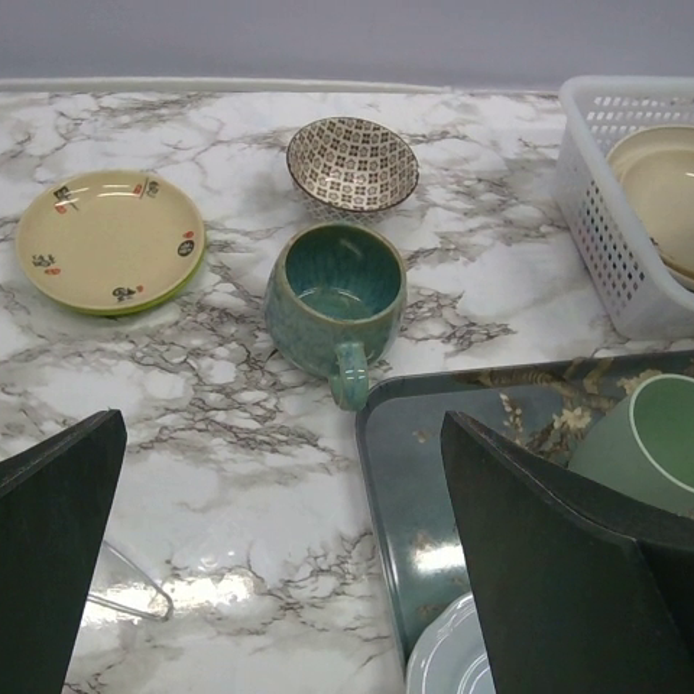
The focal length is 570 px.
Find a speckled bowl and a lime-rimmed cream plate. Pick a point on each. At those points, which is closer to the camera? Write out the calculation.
Speckled bowl: pixel (352, 161), depth ≈ 54.0 cm
Lime-rimmed cream plate: pixel (110, 239), depth ≈ 48.6 cm
Depths: 48.6 < 54.0
Closer: lime-rimmed cream plate
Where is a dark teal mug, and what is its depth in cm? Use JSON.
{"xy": [336, 288], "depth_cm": 47.9}
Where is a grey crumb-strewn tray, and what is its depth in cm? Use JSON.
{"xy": [418, 476], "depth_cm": 41.5}
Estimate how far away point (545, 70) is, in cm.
67.4
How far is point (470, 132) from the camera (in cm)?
62.7
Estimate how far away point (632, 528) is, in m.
0.074
